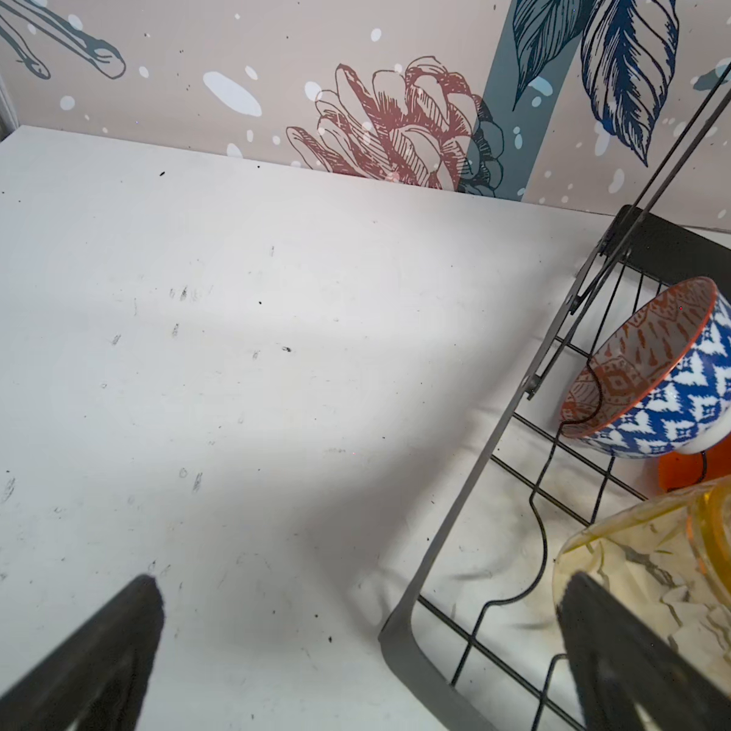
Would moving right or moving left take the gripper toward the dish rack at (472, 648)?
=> Right
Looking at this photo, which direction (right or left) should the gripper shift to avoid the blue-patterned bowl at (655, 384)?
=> Left
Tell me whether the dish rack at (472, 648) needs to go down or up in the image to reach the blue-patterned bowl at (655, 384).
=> Up
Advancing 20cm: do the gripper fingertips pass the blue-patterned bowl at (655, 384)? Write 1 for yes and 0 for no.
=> 1
